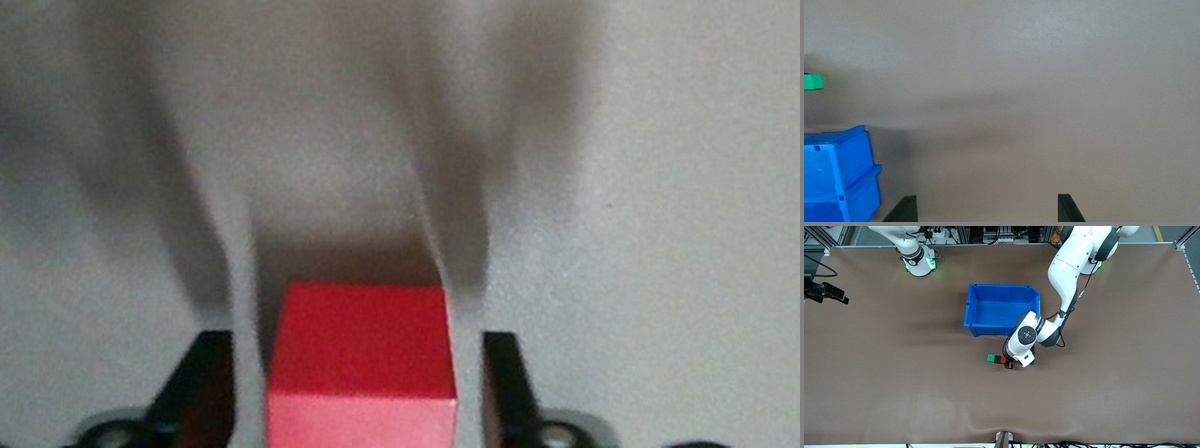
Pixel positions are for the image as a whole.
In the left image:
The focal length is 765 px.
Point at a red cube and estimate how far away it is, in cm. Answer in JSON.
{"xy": [362, 412], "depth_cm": 12.7}
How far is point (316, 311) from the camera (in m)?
0.15
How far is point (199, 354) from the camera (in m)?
0.15
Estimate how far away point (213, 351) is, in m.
0.15
